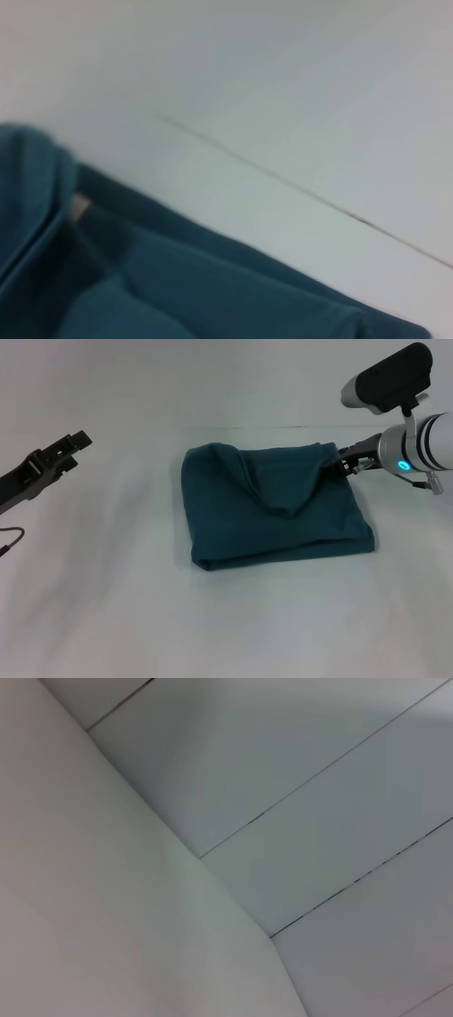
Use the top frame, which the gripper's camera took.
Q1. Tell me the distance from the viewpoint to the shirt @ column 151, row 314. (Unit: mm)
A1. Approx. 263 millimeters

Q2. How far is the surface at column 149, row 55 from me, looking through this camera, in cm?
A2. Approx. 41.0 centimeters

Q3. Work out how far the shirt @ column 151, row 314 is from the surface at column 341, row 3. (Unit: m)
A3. Approx. 0.365 meters

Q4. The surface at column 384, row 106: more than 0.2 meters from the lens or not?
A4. Yes

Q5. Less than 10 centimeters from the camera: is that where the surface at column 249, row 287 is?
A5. No

